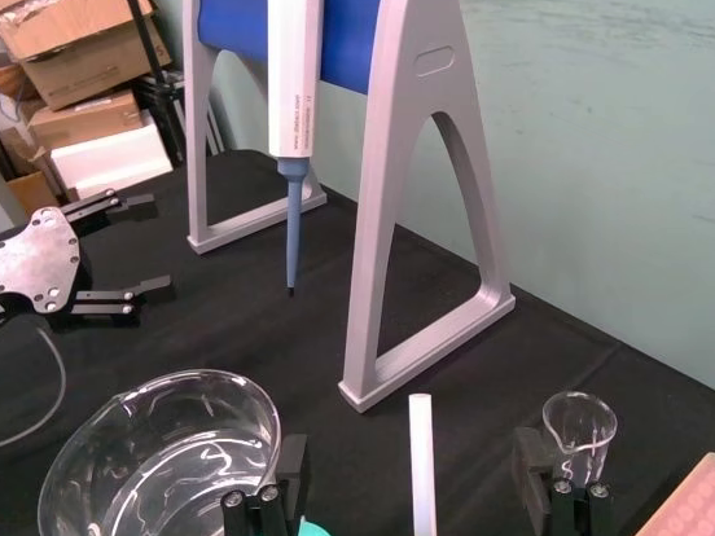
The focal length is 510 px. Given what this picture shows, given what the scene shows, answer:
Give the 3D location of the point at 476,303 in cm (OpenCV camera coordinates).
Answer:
(9.8, 2.9, 41.5)

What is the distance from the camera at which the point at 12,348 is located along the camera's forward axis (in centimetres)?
47.0

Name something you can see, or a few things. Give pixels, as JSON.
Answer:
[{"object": "rod", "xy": [422, 480]}]

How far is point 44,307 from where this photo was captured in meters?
0.310

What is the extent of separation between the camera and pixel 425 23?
0.253 meters

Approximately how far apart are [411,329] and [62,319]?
0.250m

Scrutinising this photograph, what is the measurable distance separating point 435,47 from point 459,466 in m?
0.250

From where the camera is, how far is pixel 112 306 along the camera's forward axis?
319 millimetres

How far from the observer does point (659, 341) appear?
664 millimetres

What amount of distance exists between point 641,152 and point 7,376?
67.4cm

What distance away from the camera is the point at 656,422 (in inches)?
12.71

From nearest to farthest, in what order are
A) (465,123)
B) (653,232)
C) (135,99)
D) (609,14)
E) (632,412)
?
1. (465,123)
2. (632,412)
3. (609,14)
4. (653,232)
5. (135,99)

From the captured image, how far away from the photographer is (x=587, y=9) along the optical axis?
21.55 inches

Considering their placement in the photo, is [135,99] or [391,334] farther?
[135,99]

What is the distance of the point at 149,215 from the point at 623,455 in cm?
35.9

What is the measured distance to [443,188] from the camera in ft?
2.862

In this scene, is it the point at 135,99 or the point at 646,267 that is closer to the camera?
the point at 646,267

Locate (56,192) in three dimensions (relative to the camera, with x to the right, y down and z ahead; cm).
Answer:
(-117.4, -29.6, 203.6)
